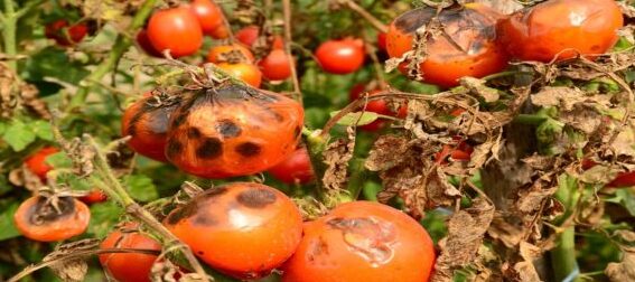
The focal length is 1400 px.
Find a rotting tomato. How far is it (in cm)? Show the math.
Pixel: (240, 228)
Opposite edges: (164, 222), (301, 233)
Size in the image = sqrt((301 - 164)^2 + (233 - 222)^2) = 137 px
Actual size: about 6.8 cm
Depth = focal length * actual size / size in the image = 1400 * 6.8 / 137 = 69.5 cm
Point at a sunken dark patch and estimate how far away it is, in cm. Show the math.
Pixel: (255, 198)
Opposite edges: (236, 198), (274, 197)
Size in the image = sqrt((274 - 236)^2 + (198 - 197)^2) = 38 px
Actual size: about 1.9 cm
Depth = focal length * actual size / size in the image = 1400 * 1.9 / 38 = 70.0 cm
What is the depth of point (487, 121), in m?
0.76
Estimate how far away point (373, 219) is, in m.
0.72
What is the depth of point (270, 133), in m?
0.72
